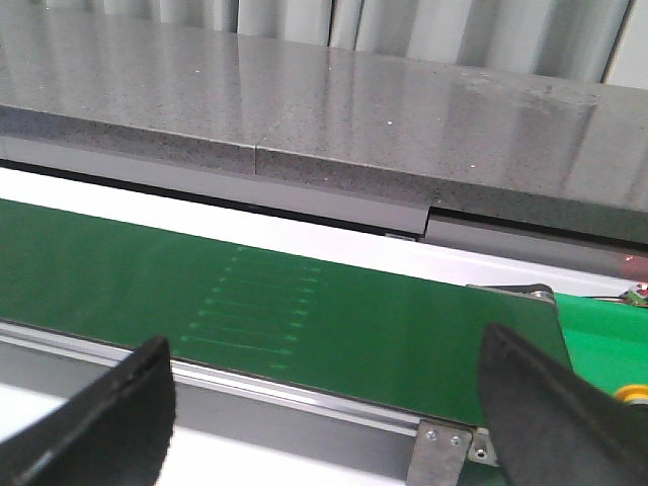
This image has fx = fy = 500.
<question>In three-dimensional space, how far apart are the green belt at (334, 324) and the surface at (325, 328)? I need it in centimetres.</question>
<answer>0.9 centimetres.</answer>
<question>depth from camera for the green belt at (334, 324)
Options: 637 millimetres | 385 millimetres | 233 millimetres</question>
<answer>385 millimetres</answer>
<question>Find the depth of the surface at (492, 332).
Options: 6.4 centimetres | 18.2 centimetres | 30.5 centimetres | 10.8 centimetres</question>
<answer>10.8 centimetres</answer>
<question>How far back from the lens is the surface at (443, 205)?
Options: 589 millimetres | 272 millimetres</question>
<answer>589 millimetres</answer>
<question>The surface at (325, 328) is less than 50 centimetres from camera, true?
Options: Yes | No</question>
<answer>Yes</answer>
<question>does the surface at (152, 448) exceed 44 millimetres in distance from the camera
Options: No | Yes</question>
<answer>Yes</answer>
